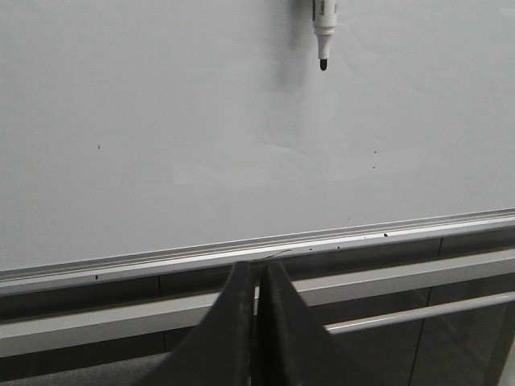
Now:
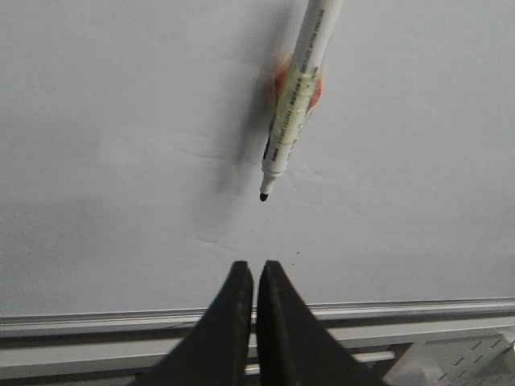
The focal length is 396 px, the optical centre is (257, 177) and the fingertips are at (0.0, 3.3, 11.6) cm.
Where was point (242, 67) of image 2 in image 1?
out of view
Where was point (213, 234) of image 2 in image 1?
[288, 137]
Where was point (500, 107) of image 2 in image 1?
out of view
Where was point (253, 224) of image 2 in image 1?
[322, 119]
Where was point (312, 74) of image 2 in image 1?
out of view
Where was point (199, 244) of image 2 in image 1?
[277, 152]
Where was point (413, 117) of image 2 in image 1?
out of view
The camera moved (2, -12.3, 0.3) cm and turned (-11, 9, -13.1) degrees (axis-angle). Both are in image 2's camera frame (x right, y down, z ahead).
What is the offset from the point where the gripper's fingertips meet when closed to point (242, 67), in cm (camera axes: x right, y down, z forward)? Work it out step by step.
Same point in image 1: out of view, so can't triangulate
Estimated depth ≈ 20.6 cm
Right of the camera = (x - centre x) · depth / focal length = (242 - 257) · 20.6 / 396 = -0.8 cm
Down from the camera = (y - centre y) · depth / focal length = (67 - 177) · 20.6 / 396 = -5.7 cm
From the fingertips = (right, down, depth) - fingertips = (-0.8, -5.7, 20.6) - (0.0, 3.3, 11.6) = (-0.8, -9.0, 9.0) cm
Between the fingers? no
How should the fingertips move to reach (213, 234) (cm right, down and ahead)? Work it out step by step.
Same point in image 1: (288, 137)
Lens distortion: small
Corrected for the turn = (288, 137) rotated by (11, -9, 13.1) degrees = (244, 60)
Shift in y = 60 - 234 = -174 px
Pixels from centre = 60 - 177 = -117 px
Depth = (focal length · move down - pixels from centre · move ahead) / shift = (396 · (-12.3) - (-117) · 0.3) / (-174) = (-4870.8 - (-35.1)) / (-174) = -4835.7 / (-174) = 27.8 cm
Right of the camera = (x - centre x) · depth / focal length = (213 - 257) · 27.8 / 396 = -3.1 cm
Down from the camera = (y - centre y) · depth / focal length = (234 - 177) · 27.8 / 396 = 4.0 cm
From the fingertips = (right, down, depth) - fingertips = (-3.1, 4.0, 27.8) - (0.0, 3.3, 11.6) = (-3.1, 0.7, 16.2) cm
Between the fingers? no
